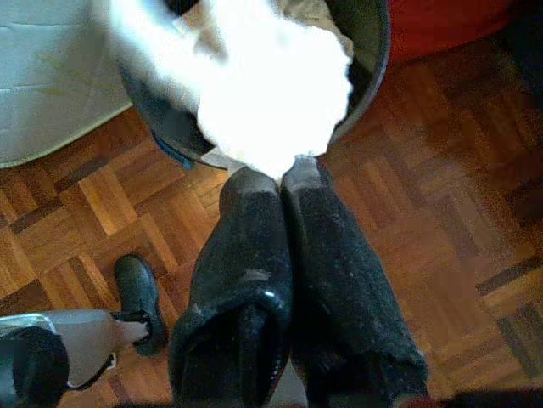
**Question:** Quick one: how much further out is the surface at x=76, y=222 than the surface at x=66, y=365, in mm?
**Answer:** 347

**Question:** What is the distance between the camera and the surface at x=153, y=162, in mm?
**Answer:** 668

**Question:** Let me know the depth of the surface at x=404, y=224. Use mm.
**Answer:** 667

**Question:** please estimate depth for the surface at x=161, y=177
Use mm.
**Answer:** 669

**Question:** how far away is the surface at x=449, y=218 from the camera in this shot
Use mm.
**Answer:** 665

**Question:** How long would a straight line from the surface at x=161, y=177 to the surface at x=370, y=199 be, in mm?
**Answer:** 412

